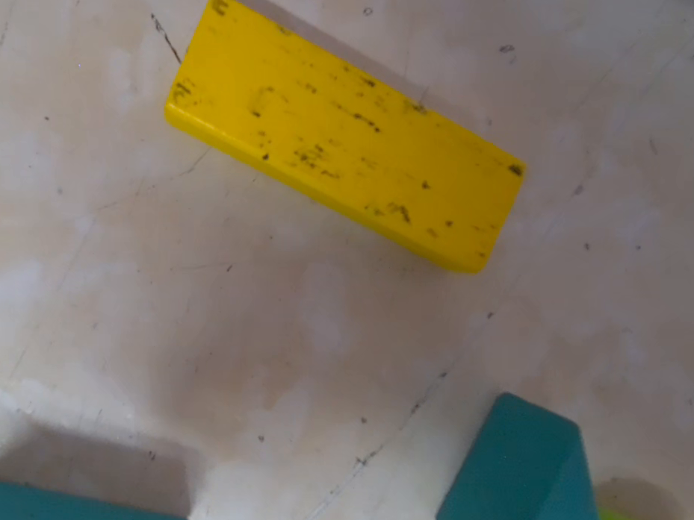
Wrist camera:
Of the spot at pixel (609, 368) and the spot at pixel (308, 433), which sits deeper in the scene? Tell me briefly.
That would be the spot at pixel (609, 368).
So how far away from us is the spot at pixel (512, 318) in this picture? Round it. Tell me briefly.
Roughly 7 inches from the viewpoint.
Which is more close to camera, the spot at pixel (59, 155) or the spot at pixel (296, 194)? Tell me briefly.
That's the spot at pixel (59, 155).
does the spot at pixel (315, 89) exceed 7 inches in distance from the camera
Write 1 for yes and 0 for no.
0
